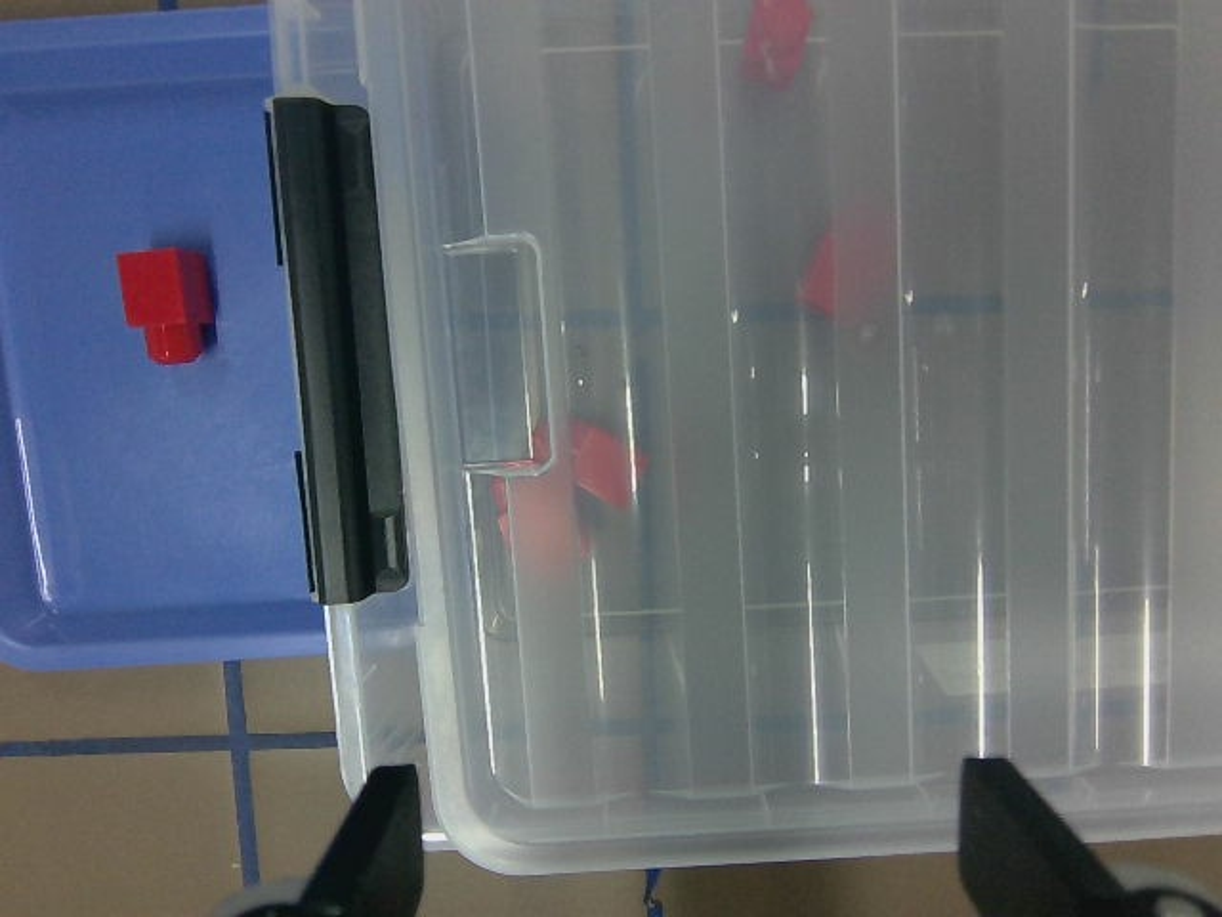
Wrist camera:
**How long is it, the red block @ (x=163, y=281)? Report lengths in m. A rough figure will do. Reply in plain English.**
Around 0.06 metres long.

